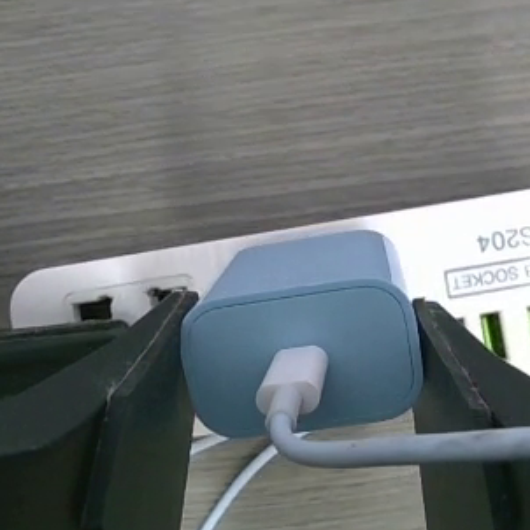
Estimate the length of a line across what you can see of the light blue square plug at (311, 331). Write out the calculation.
Real span ≈ 4.1 cm
Opposite edges: (182, 348), (415, 319)
Span in pixels = √((415 - 182)² + (348 - 319)²) = 235 px
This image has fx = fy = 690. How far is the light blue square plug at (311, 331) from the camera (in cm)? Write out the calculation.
Distance from the camera = focal length × real span / span in pixels = 690 × 4.1 / 235 = 12.0 cm
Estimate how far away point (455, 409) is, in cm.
9.6
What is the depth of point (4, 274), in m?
0.20
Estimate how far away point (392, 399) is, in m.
0.12
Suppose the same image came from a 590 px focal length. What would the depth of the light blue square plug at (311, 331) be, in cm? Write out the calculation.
Distance from the camera = focal length × real span / span in pixels = 590 × 4.1 / 235 = 10.3 cm
